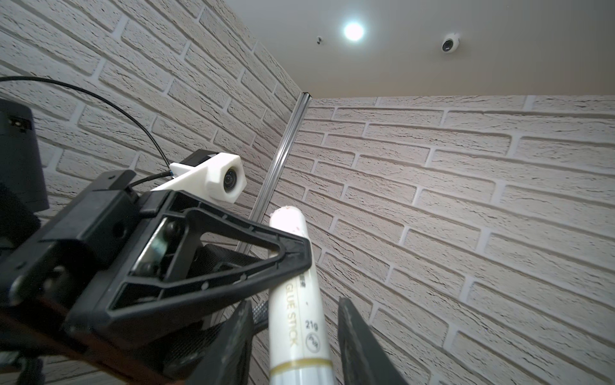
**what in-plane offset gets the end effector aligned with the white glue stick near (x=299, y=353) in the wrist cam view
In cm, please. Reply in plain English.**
Needs 0.1 centimeters to the right and 0.1 centimeters down to point at the white glue stick near (x=299, y=353).

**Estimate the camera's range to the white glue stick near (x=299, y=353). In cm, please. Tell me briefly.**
Somewhere near 8.2 centimeters.

